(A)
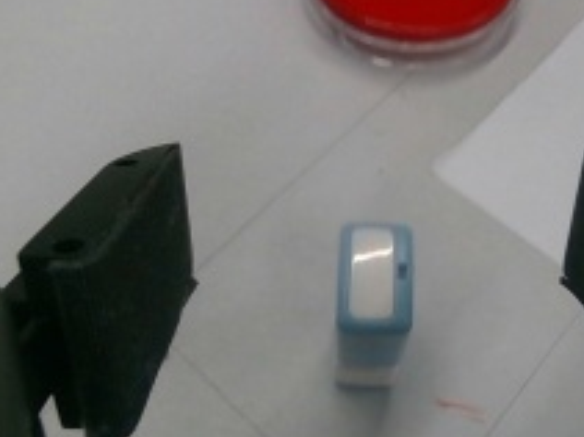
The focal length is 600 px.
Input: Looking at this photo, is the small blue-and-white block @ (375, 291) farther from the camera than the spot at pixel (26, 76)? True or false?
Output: false
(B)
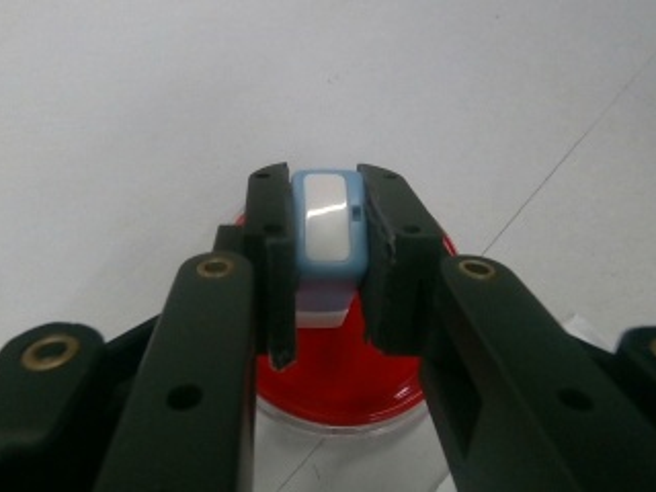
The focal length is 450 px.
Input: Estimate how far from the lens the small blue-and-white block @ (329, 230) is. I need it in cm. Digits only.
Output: 9.7
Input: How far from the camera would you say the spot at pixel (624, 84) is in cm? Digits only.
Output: 19.1
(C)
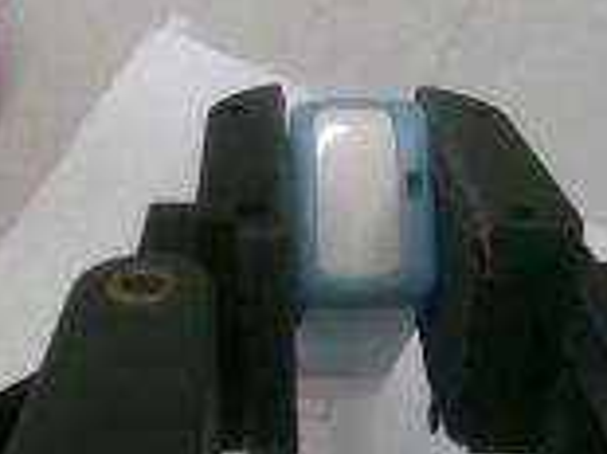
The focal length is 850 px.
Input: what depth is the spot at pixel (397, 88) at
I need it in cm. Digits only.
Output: 18.5
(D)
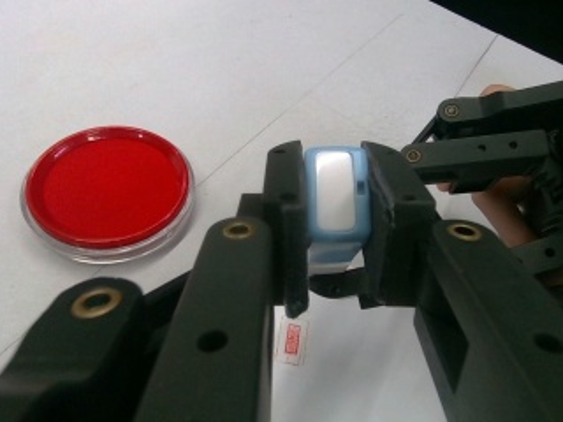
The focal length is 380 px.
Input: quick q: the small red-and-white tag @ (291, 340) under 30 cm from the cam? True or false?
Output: true
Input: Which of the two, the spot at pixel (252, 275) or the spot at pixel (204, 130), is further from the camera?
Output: spot at pixel (204, 130)
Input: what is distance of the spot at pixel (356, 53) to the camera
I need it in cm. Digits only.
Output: 32.7
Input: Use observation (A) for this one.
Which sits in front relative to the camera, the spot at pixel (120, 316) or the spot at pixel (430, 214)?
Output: spot at pixel (120, 316)
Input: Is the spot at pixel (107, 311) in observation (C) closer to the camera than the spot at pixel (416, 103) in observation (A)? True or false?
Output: true
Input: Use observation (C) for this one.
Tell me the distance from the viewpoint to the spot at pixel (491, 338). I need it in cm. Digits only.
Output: 8.7
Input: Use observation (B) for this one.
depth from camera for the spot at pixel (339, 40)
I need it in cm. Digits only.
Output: 18.4
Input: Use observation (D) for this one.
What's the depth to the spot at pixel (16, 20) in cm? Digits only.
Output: 27.4
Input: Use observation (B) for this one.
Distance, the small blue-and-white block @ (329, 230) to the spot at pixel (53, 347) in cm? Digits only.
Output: 5.7
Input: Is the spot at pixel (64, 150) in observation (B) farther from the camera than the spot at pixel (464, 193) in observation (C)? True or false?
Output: true
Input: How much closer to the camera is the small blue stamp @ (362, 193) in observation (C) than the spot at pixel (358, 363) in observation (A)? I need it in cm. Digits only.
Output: 3.3
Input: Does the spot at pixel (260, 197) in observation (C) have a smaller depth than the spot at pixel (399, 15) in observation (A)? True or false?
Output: true
